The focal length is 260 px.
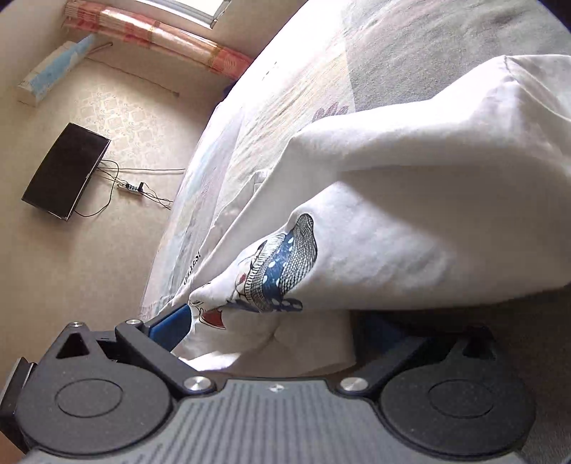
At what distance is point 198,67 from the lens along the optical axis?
83.80 inches

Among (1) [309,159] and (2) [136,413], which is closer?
(2) [136,413]

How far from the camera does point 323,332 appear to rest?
0.125 m

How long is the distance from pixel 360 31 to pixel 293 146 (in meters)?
0.288

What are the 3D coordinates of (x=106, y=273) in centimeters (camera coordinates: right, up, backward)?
(-118.6, -19.6, -159.1)

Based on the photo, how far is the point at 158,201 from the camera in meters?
1.954

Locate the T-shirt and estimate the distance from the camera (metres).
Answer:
(411,200), 0.088 metres

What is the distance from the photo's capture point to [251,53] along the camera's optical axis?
2.026 m

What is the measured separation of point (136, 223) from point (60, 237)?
616 mm

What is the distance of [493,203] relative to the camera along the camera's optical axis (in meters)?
0.062

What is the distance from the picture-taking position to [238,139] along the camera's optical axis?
0.573 metres

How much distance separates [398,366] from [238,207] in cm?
33.2

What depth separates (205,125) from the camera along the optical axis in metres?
2.401

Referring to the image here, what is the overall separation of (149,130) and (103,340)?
2.484 meters

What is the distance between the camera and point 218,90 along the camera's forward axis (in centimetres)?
237.5

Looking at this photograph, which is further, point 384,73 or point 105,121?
point 105,121

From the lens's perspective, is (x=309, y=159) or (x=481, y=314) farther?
(x=309, y=159)

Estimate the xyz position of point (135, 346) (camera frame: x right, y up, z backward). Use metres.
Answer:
(-0.043, -0.030, -0.069)
